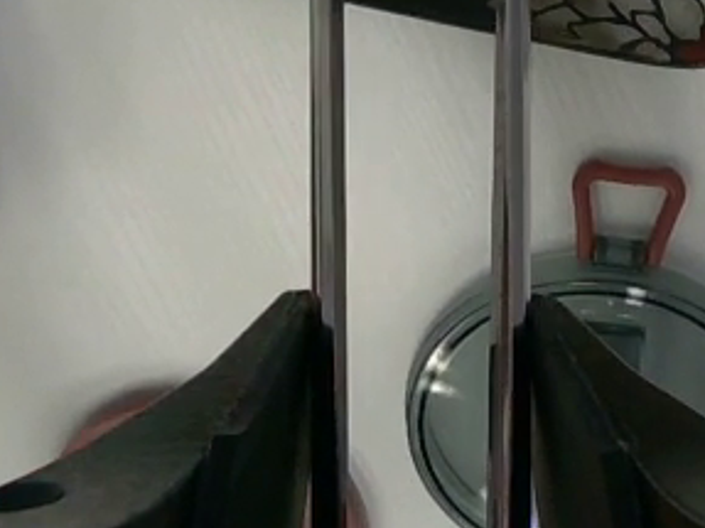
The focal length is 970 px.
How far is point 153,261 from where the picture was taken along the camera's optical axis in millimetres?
385

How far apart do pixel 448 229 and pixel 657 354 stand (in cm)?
8.8

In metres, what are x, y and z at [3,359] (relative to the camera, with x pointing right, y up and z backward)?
(-0.148, -0.040, -0.427)

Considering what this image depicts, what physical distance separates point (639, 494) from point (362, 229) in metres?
0.287

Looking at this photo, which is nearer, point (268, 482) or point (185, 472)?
point (185, 472)

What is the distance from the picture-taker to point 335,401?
14.5cm

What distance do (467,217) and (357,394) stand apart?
0.310 ft

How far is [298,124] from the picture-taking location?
1.124ft

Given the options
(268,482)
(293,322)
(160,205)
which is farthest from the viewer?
(160,205)

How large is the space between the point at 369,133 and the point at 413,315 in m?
0.076

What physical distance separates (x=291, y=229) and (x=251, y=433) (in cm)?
27.4

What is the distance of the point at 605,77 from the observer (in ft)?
1.020

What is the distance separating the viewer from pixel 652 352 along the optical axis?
34.4 cm

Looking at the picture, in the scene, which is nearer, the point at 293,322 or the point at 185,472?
the point at 185,472

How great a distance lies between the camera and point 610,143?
32.2cm

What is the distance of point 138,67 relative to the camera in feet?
1.130

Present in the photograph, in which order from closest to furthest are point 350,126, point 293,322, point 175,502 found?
point 175,502 < point 293,322 < point 350,126

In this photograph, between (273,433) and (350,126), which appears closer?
(273,433)

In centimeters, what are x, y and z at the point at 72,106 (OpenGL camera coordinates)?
(-10.2, 5.8, -35.8)

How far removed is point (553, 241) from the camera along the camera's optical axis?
1.133 feet

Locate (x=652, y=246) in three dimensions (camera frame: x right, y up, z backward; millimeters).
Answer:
(105, 6, -332)

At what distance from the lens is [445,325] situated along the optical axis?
1.194ft

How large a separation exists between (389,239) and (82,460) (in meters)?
0.275
